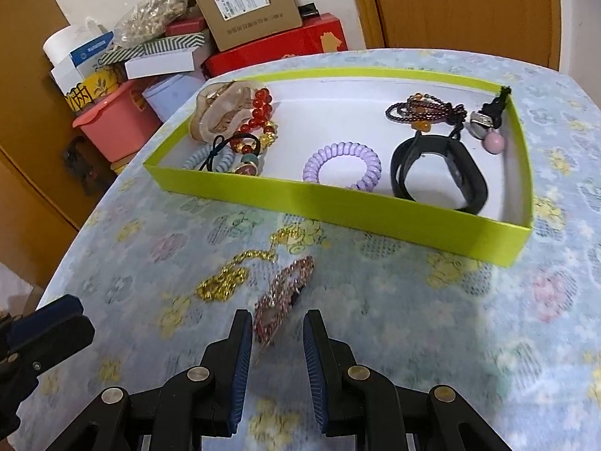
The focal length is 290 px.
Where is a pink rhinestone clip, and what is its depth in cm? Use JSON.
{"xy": [282, 294], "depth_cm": 14.2}
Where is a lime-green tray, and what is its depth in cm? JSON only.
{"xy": [324, 203], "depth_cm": 14.7}
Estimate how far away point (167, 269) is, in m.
0.185
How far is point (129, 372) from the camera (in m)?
0.146
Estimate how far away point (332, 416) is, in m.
0.065
